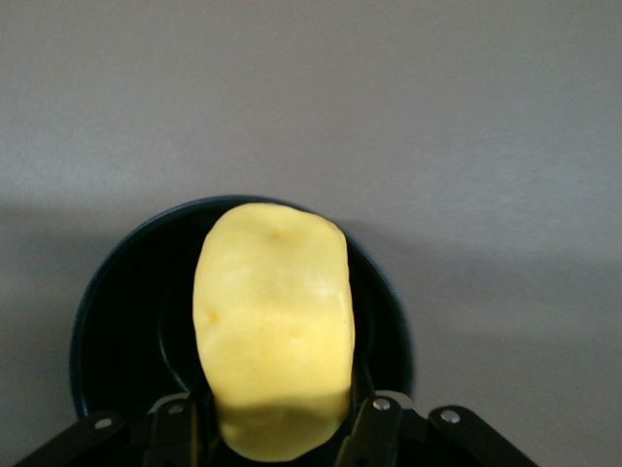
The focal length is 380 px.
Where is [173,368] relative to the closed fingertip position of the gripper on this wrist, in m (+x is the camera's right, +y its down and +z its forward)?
(-0.085, 0.031, 0.092)

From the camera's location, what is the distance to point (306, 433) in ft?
0.414

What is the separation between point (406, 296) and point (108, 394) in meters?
0.193

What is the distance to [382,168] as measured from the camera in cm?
26.2

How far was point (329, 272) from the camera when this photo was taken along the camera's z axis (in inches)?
4.78

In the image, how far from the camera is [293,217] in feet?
0.424

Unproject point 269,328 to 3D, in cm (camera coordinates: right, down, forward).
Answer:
(-1.3, 2.9, 11.6)

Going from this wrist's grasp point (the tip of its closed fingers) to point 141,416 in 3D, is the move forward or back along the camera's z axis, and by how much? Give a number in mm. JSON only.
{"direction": "forward", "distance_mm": 60}

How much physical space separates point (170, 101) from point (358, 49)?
13.8cm

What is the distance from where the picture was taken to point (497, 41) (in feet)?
0.844

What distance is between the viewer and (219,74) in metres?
0.265

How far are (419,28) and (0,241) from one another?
13.32 inches

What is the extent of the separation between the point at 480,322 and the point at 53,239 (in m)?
0.312

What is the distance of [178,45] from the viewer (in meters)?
0.266

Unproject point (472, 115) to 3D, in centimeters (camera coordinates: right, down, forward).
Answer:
(11.0, -8.3, 25.9)

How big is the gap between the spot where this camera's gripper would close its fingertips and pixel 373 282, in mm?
84

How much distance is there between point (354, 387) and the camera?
0.130m

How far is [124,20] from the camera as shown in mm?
267

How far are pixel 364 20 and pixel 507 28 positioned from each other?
0.323 ft

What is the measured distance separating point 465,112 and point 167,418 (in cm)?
25.2

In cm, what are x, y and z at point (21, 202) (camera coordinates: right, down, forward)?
(-21.4, -2.4, 27.3)

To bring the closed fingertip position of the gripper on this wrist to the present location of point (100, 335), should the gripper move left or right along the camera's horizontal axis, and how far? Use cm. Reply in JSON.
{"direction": "left", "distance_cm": 10.8}
